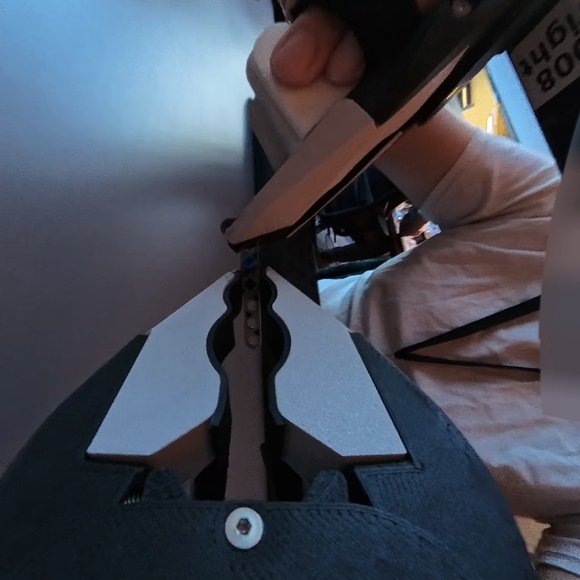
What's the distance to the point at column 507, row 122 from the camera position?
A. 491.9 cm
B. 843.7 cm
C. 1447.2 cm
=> A. 491.9 cm
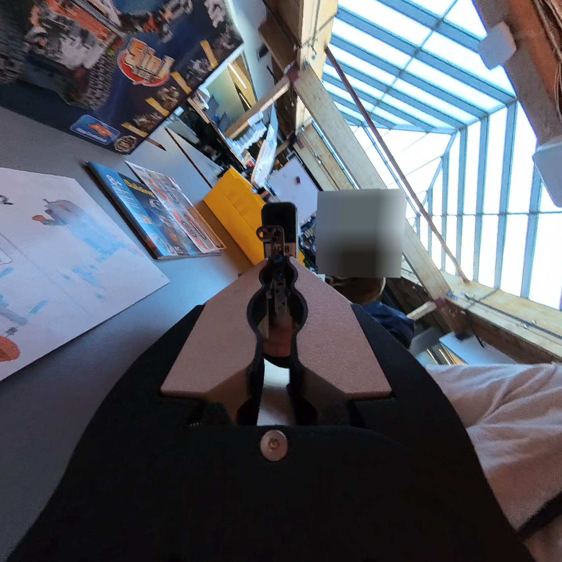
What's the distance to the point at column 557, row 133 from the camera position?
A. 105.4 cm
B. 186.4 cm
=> B. 186.4 cm
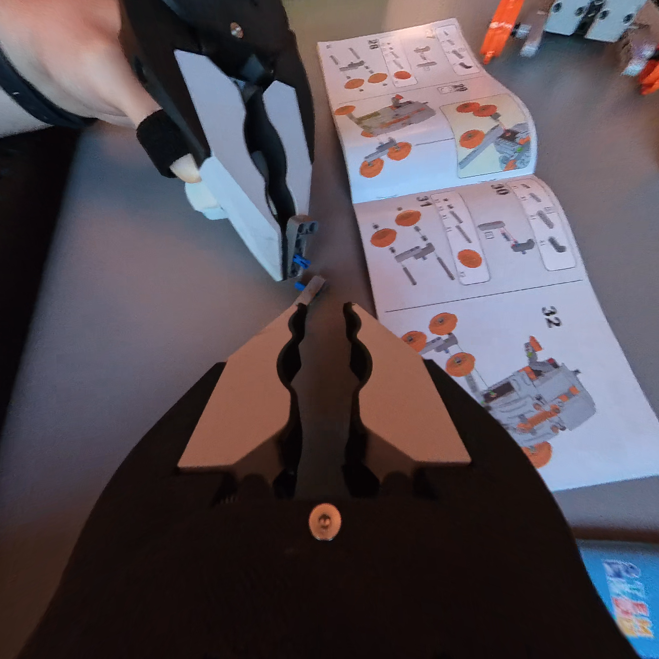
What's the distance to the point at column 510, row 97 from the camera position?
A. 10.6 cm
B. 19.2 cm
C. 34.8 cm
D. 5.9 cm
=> B. 19.2 cm
